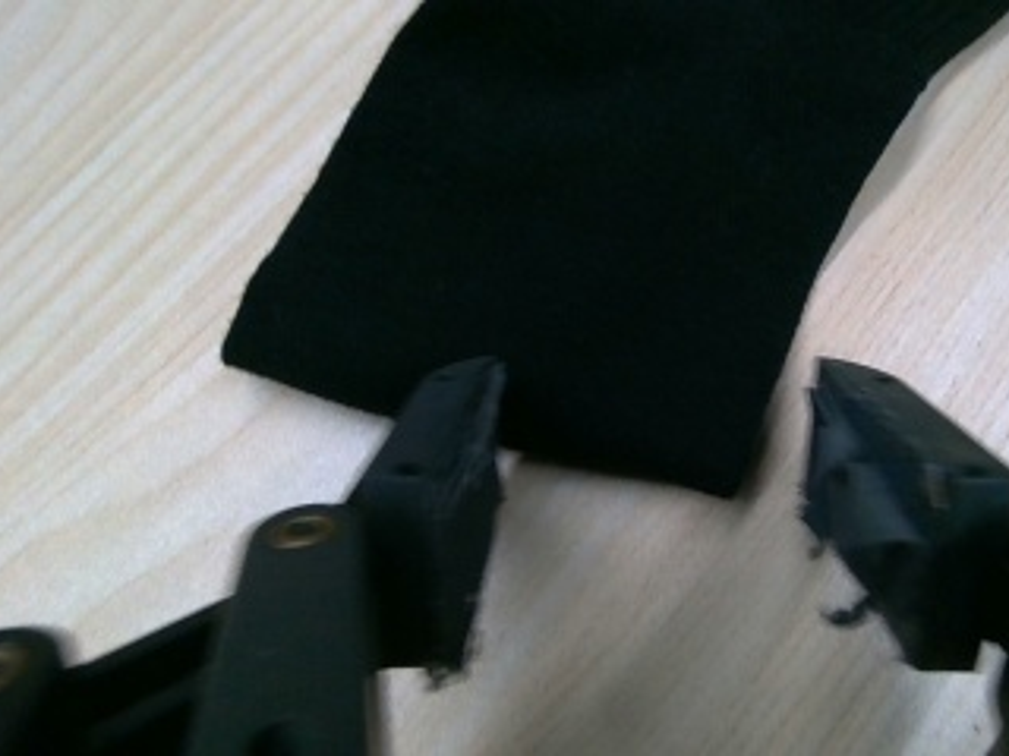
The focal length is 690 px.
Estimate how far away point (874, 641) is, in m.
0.103
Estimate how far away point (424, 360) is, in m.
0.103
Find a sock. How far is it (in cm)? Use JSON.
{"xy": [591, 206], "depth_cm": 11.0}
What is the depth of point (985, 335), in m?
0.116
